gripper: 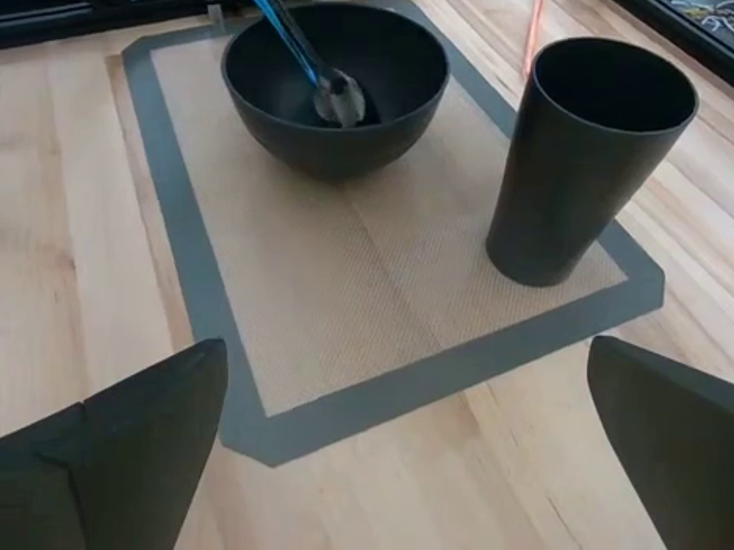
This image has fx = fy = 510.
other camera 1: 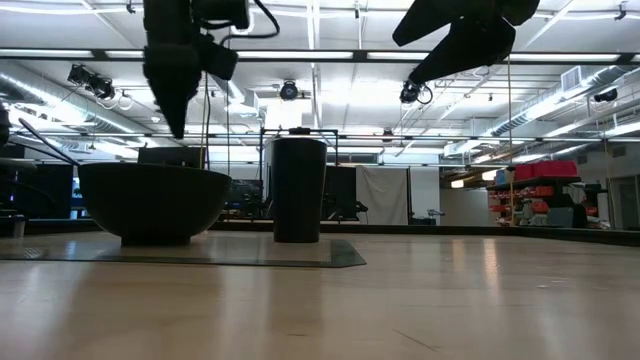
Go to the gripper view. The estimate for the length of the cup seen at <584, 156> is 14.1 centimetres.
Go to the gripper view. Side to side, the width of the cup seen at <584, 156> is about 7.1 centimetres.
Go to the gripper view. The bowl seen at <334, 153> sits 30.9 centimetres from the camera.
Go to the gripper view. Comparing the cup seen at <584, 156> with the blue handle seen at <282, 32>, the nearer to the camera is the cup.
